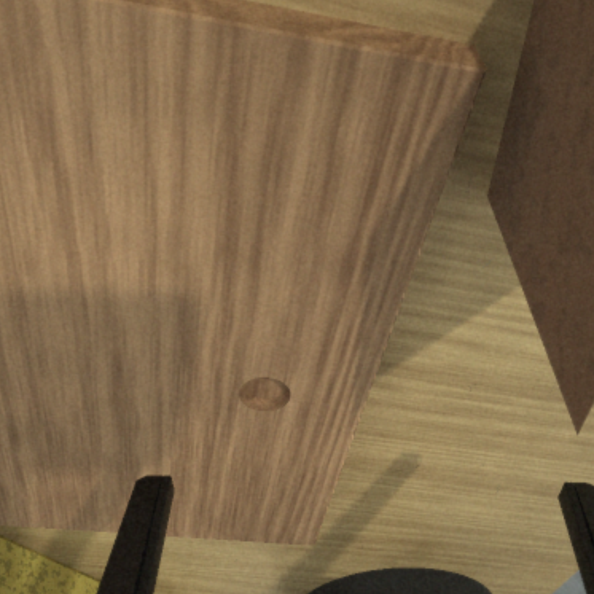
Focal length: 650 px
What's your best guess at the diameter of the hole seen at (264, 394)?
~1.1 cm.

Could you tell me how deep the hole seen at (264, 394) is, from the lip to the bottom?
~0.4 cm.

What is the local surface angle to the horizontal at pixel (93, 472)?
~0°.

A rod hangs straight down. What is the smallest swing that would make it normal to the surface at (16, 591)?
~90°.

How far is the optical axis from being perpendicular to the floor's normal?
~49°.

